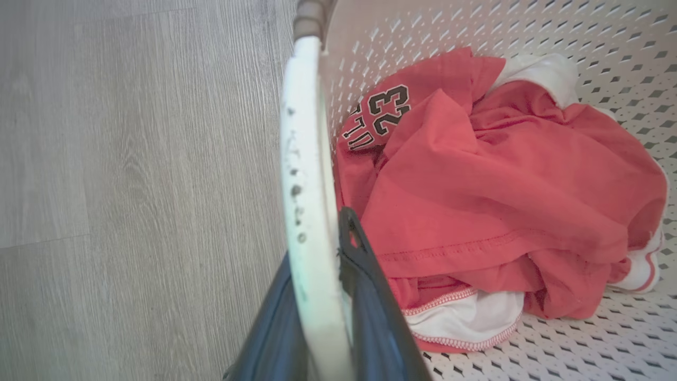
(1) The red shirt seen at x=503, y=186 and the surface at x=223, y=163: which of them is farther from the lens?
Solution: surface at x=223, y=163
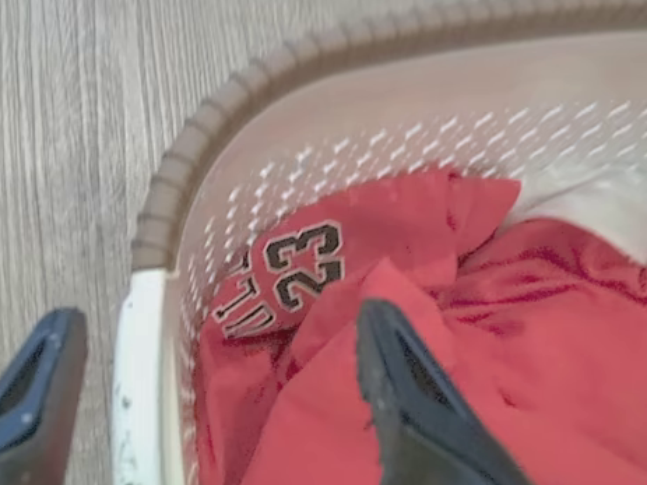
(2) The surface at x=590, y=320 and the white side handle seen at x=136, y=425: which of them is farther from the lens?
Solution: surface at x=590, y=320
